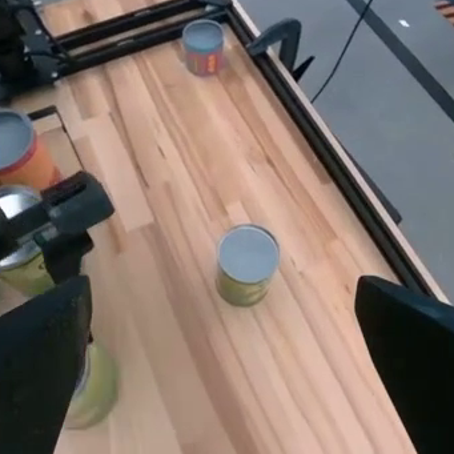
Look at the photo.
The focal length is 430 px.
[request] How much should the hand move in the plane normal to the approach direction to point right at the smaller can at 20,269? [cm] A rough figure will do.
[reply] left: 12 centimeters, then down: 8 centimeters
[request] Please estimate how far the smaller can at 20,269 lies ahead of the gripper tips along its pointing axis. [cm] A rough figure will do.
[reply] 16 centimeters
